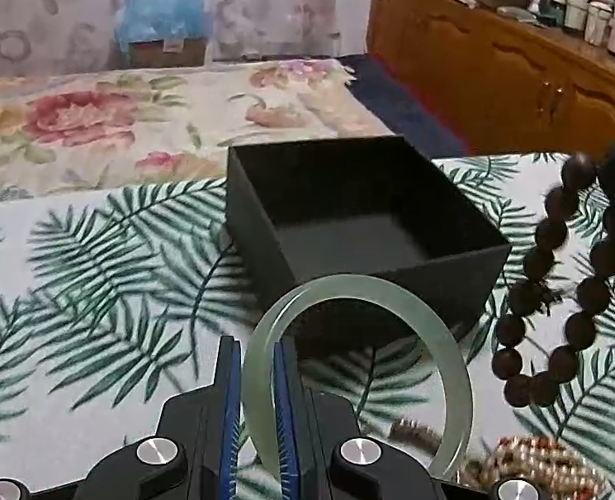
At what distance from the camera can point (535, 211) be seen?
405mm

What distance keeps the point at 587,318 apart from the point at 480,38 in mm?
1752

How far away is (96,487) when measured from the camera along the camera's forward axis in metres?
0.069

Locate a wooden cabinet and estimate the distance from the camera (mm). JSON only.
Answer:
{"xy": [531, 76], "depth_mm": 1478}

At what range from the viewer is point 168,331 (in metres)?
0.257

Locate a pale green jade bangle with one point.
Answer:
(438, 346)

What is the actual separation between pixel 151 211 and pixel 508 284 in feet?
0.812

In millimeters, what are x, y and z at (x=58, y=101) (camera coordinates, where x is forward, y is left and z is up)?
(1106, 610, 365)

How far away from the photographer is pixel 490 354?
0.904 feet

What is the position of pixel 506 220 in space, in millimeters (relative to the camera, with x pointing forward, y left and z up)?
(386, -160, 22)

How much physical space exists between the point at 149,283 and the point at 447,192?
19.0cm

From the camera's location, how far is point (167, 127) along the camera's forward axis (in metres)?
1.075

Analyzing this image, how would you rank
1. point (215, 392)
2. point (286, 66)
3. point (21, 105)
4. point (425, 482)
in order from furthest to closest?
point (286, 66) → point (21, 105) → point (215, 392) → point (425, 482)

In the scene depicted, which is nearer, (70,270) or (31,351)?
(31,351)

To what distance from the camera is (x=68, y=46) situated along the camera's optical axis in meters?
1.774

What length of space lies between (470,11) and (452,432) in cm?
185.5

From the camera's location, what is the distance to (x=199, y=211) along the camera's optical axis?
34.1cm

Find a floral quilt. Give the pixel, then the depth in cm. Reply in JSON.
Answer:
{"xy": [111, 119], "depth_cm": 106.7}

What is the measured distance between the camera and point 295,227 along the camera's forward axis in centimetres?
34.0

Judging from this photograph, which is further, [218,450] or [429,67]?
[429,67]
